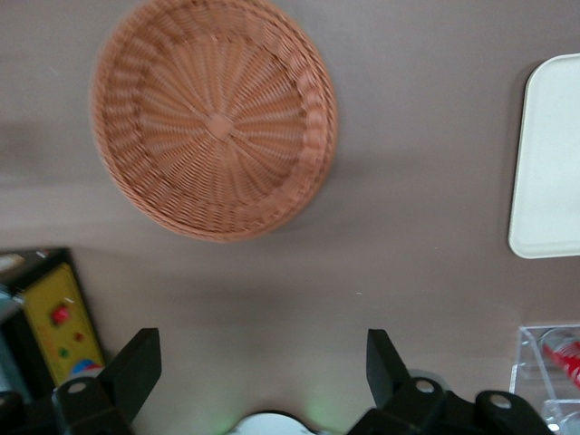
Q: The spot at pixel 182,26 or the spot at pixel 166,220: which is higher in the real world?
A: The spot at pixel 166,220.
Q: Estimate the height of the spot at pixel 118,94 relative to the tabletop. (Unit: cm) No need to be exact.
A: 4 centimetres.
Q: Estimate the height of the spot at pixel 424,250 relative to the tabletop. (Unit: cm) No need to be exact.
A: 0 centimetres.
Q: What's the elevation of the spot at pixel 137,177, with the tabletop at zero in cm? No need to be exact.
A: 4 centimetres.
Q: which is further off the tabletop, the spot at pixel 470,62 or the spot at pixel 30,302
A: The spot at pixel 30,302.
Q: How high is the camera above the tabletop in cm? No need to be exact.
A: 48 centimetres.
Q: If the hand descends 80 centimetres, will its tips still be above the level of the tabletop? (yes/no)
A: No.
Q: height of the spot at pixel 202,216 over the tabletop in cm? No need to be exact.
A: 4 centimetres.
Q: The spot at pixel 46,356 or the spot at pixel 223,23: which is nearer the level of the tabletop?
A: The spot at pixel 223,23.
